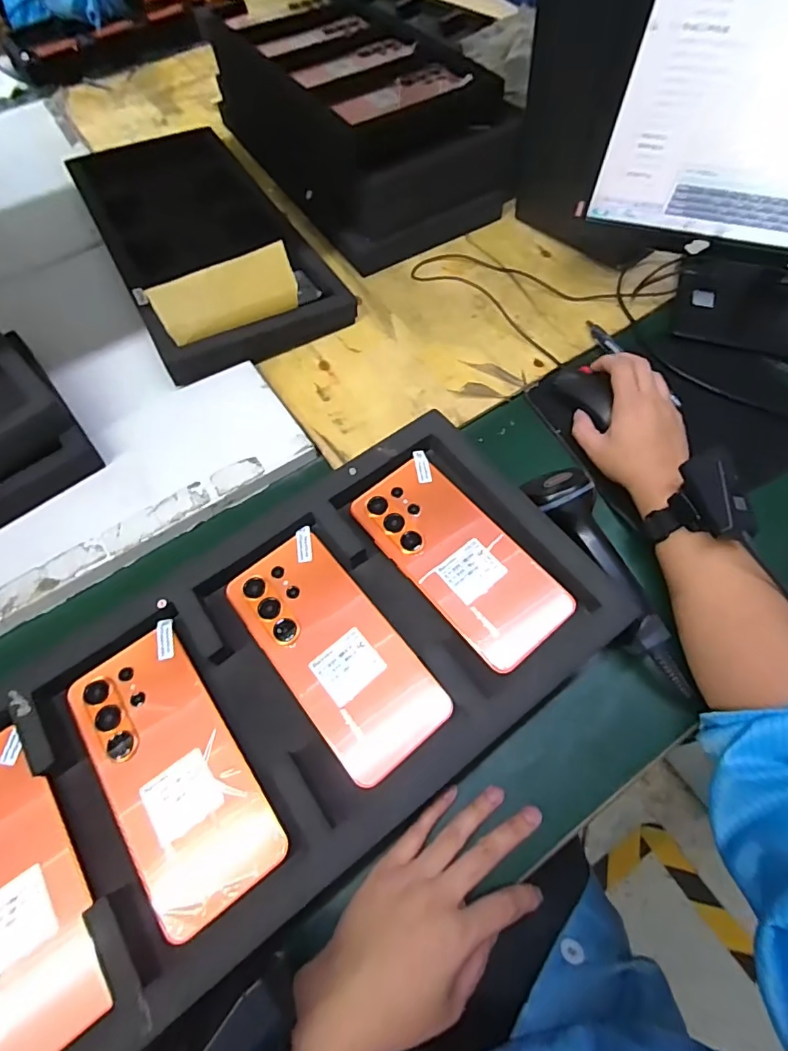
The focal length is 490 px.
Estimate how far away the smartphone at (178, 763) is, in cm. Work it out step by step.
Edge pixels: (103, 662), (233, 903)
Real span across the line of sight ~ 17.0 cm
Span in pixels = sqrt((233 - 103)**2 + (903 - 662)**2) = 274 px
Depth = focal length * real span / span in pixels = 490 * 17.0 / 274 = 30.4 cm
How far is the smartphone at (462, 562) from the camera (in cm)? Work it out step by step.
Edge pixels: (386, 476), (544, 642)
Real span across the line of sight ~ 17.1 cm
Span in pixels = sqrt((544 - 386)**2 + (642 - 476)**2) = 229 px
Depth = focal length * real span / span in pixels = 490 * 17.1 / 229 = 36.6 cm
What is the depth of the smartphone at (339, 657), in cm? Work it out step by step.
Edge pixels: (265, 555), (412, 754)
Real span across the line of sight ~ 16.8 cm
Span in pixels = sqrt((412 - 265)**2 + (754 - 555)**2) = 247 px
Depth = focal length * real span / span in pixels = 490 * 16.8 / 247 = 33.3 cm
